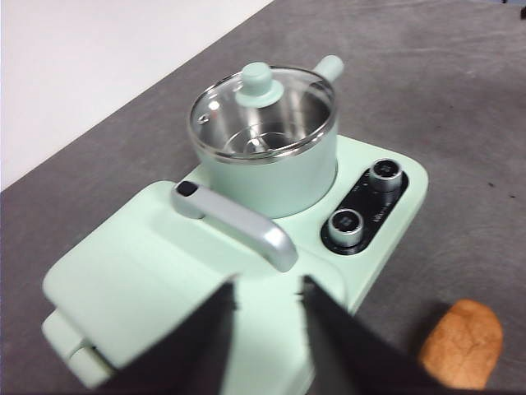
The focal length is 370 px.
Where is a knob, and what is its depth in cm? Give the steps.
Pixel: (254, 83)
Endpoints: (256, 107), (266, 64)
Apparent size = √((266 - 256)² + (107 - 64)²) = 44 px
Actual size ≈ 4.2 cm
Depth = focal length · actual size / apparent size = 370 · 4.2 / 44 = 35.3 cm
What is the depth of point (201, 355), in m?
0.080
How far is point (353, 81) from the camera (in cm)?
65.7
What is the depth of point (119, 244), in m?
0.373
